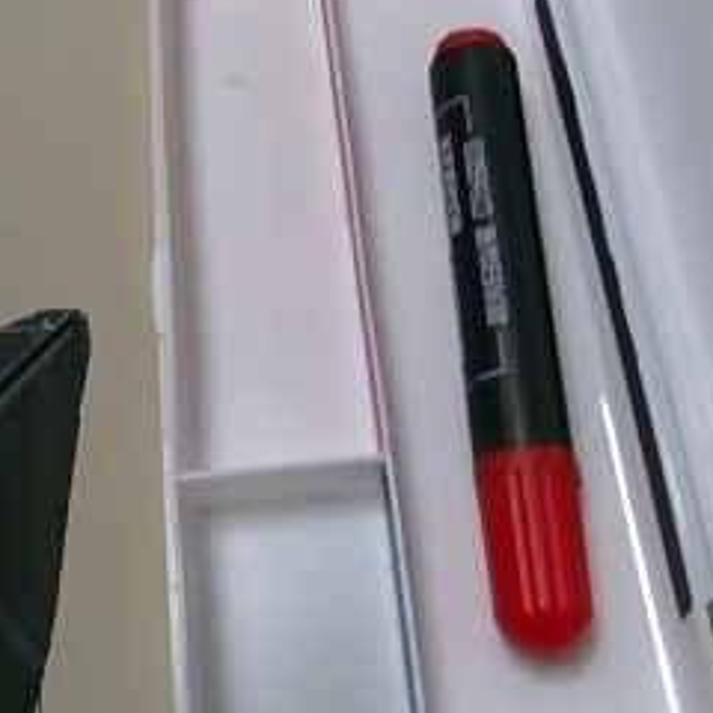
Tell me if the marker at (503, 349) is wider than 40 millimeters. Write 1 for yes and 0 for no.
0
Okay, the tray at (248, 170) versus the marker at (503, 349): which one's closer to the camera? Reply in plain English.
Going with the marker.
